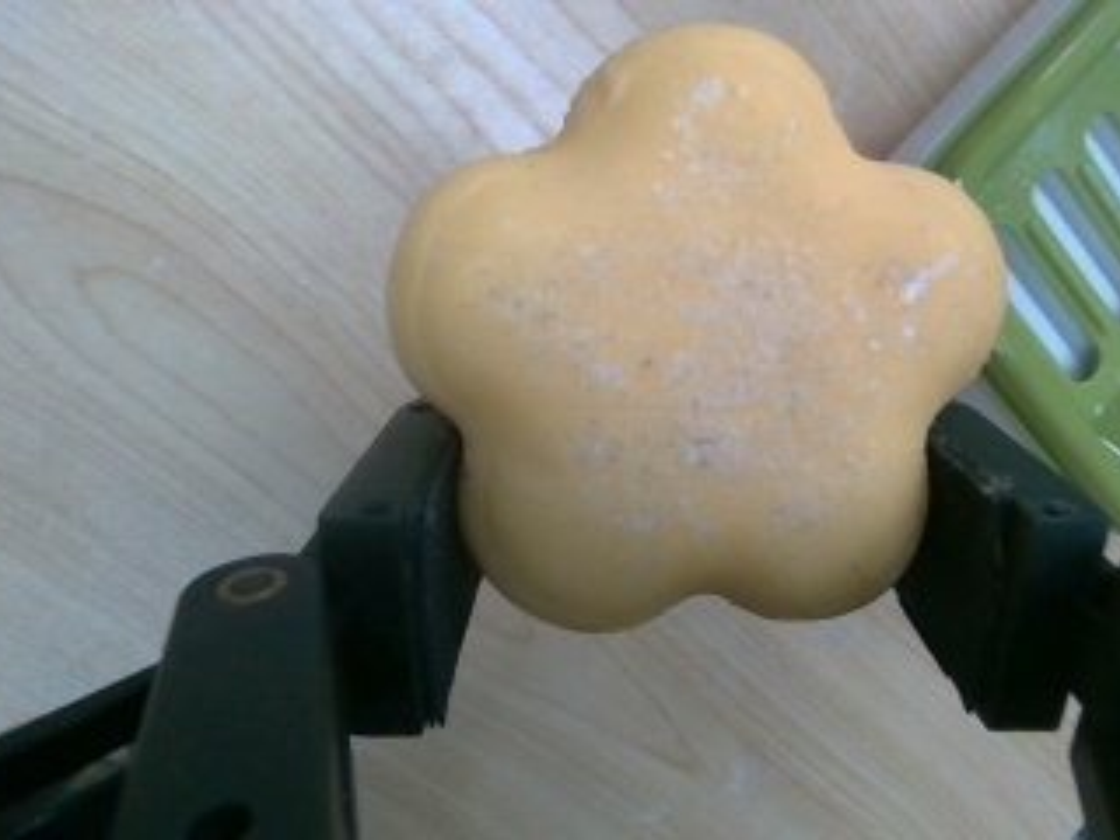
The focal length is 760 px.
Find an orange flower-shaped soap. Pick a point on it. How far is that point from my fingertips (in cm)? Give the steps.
Where the fingertips would meet: at (695, 463), depth ≈ 11.2 cm
Orange flower-shaped soap: at (691, 330), depth ≈ 7.4 cm
Ahead = object depth − fingertip depth = 7.4 − 11.2 = -3.8 cm
Right of the fingertips ≈ -0.3 cm
Down from the fingertips ≈ -1.5 cm
Straight-line distance = √(ahead² + right² + down²) = √((-3.8)² + (-0.3)² + (-1.5)²) = 4.1 cm
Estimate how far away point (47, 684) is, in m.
0.138
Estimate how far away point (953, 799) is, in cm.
17.9
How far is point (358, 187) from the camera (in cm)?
14.1
